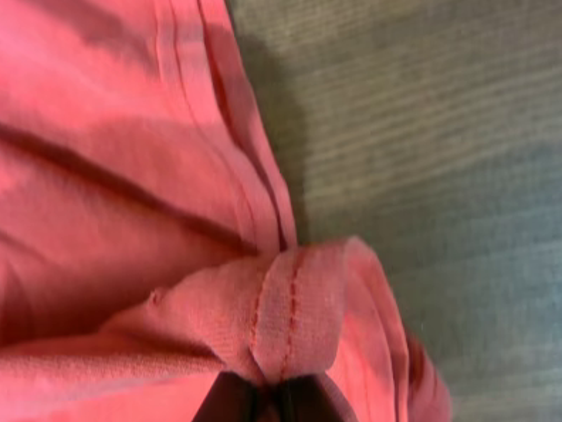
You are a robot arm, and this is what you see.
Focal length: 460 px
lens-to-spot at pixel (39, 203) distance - 169 millimeters
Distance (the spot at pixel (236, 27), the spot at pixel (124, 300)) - 107 millimeters
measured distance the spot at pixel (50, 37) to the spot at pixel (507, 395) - 197 millimeters
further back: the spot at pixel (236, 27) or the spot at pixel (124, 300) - the spot at pixel (124, 300)
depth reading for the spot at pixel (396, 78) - 144 millimeters
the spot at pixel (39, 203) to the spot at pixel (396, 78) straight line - 134 millimeters
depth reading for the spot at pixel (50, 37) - 150 millimeters
